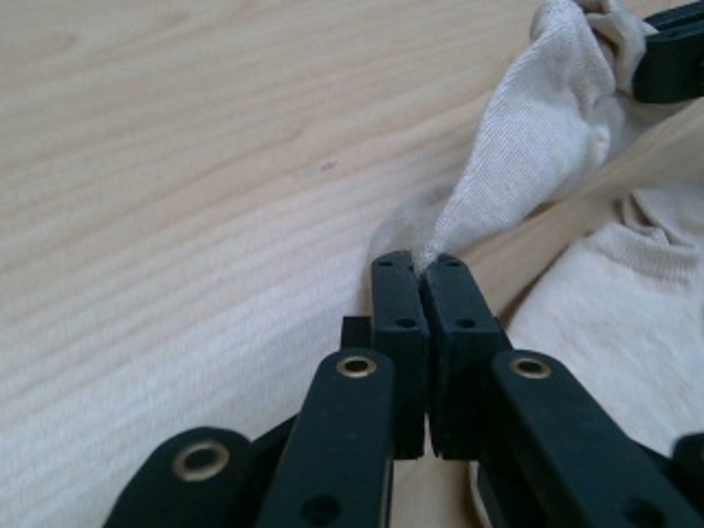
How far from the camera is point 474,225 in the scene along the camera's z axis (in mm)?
126

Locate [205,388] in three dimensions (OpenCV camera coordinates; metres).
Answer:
(-0.037, 0.032, 0.123)

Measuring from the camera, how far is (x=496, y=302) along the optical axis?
0.15 meters

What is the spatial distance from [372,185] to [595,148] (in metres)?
0.08

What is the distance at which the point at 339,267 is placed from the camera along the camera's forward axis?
152 mm

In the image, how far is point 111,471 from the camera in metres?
0.11

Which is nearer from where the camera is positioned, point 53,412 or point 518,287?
point 53,412

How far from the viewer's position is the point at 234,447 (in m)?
0.06

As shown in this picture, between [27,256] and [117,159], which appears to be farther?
[117,159]

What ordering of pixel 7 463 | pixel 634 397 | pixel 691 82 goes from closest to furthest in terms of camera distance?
1. pixel 7 463
2. pixel 634 397
3. pixel 691 82

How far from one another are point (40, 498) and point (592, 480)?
0.11 meters

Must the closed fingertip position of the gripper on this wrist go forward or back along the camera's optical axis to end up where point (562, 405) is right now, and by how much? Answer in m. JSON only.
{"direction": "back", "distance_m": 0.051}

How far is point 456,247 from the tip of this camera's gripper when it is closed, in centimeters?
2.4

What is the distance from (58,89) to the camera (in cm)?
18.1

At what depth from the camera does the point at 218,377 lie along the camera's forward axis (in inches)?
4.95

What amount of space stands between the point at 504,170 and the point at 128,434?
0.375 feet

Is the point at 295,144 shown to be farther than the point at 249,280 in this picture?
Yes

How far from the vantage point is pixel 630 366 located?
5.45 inches

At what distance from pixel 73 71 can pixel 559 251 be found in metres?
0.20

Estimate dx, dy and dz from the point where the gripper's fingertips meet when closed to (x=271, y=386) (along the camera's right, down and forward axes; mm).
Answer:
(-34, 25, 13)

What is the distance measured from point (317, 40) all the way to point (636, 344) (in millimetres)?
189

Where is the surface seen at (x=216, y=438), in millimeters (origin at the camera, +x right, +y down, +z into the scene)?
(-17, 23, 62)

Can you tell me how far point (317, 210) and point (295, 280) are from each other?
0.03 m

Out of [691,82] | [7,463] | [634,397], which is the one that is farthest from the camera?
[691,82]

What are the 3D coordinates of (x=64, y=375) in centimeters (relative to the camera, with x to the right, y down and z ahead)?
(-7.1, 2.8, 12.0)

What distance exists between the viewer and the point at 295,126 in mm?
189

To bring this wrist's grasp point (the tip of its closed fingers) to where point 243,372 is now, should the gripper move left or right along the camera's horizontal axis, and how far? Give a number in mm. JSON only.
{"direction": "left", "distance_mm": 42}
